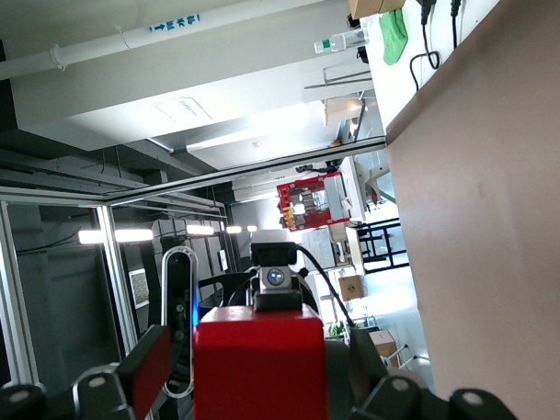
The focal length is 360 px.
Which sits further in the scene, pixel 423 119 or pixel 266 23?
pixel 266 23

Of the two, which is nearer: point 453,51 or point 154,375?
point 154,375

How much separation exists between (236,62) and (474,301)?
2.465 meters

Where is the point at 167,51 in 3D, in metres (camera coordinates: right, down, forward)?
(-0.875, -1.243, 2.776)

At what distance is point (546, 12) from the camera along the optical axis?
453mm

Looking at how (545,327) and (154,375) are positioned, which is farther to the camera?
(545,327)

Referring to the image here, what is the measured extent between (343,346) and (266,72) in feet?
9.187

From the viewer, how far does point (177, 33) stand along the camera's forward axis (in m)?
2.677

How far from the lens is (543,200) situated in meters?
0.528

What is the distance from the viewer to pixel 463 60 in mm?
687

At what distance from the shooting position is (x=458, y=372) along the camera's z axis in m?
1.080

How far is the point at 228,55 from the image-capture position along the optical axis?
9.014 ft

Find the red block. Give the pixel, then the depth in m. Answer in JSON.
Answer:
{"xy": [258, 369], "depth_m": 0.154}

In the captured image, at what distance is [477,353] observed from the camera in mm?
901

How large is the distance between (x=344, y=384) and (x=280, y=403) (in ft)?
0.230

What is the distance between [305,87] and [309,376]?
3.237 meters

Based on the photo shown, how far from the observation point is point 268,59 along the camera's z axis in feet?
8.950

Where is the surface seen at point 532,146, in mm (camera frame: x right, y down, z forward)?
(385, -97, 531)
